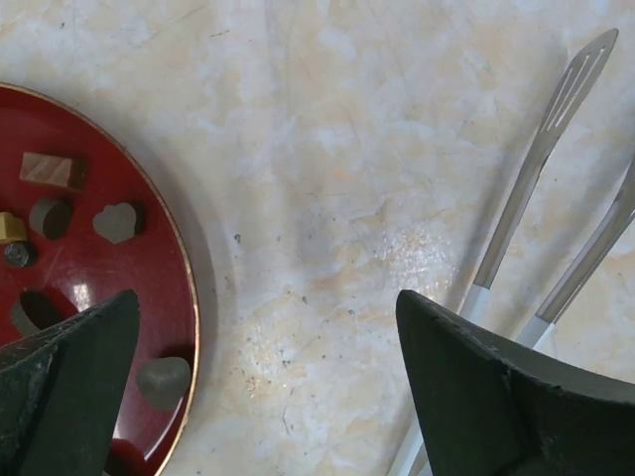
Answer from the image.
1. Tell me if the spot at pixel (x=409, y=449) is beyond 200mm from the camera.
yes
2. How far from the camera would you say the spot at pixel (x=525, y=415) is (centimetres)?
7.7cm
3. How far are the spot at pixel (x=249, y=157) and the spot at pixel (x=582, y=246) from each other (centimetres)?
20.6cm
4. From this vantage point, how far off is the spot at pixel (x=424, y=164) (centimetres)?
26.5cm
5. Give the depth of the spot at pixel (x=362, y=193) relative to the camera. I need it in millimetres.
266mm
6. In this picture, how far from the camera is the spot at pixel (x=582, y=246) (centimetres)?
26.6cm
